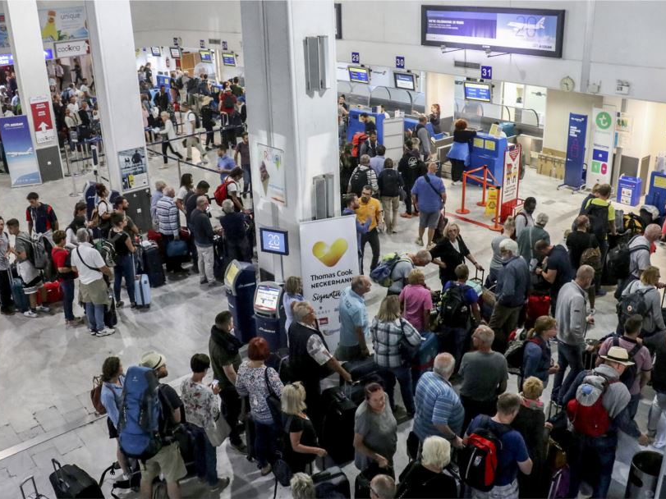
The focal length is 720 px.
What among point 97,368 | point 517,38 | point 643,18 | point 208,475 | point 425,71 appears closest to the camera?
point 208,475

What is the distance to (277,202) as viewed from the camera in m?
8.74

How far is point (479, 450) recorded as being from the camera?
481 centimetres

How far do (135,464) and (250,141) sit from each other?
13.7 ft

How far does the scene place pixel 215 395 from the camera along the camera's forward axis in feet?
20.2

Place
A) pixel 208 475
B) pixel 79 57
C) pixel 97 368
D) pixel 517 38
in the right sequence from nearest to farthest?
pixel 208 475
pixel 97 368
pixel 517 38
pixel 79 57

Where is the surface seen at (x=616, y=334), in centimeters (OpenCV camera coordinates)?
(251, 75, 628)

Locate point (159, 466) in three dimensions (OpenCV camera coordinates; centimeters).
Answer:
(-139, 174, 579)

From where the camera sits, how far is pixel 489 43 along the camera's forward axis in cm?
1445

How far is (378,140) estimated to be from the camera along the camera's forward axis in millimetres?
15890

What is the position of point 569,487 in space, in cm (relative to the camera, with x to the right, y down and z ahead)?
(189, 190, 565)

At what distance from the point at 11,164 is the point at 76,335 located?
25.7 ft

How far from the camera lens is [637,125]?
13.4 meters

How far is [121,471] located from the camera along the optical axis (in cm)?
652

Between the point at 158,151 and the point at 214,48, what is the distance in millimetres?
5826

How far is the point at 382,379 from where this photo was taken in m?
6.58

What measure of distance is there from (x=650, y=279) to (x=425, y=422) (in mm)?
2796

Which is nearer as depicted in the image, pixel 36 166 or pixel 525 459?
pixel 525 459

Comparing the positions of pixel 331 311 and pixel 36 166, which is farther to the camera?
pixel 36 166

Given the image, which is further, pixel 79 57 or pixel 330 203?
pixel 79 57

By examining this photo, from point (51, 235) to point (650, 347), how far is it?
26.8ft

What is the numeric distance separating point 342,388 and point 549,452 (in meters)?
1.91

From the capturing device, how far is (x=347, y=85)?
78.6 ft
